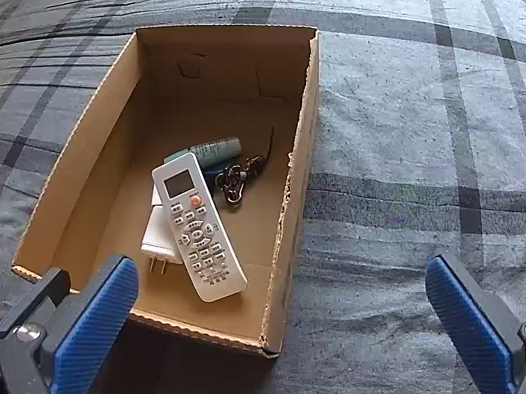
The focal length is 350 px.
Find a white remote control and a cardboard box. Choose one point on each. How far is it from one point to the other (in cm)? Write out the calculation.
White remote control: at (216, 273), depth ≈ 29.6 cm
Cardboard box: at (177, 87), depth ≈ 43.7 cm
Gap in the image plane ≈ 20.8 cm
Depth gap = 43.7 - 29.6 = 14.1 cm
Total distance = sqrt(gap in the image plane^2 + depth gap^2) = sqrt(20.8^2 + 14.1^2) = 25.1 cm
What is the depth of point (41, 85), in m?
0.49
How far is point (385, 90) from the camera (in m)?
0.43
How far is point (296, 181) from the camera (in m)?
0.27
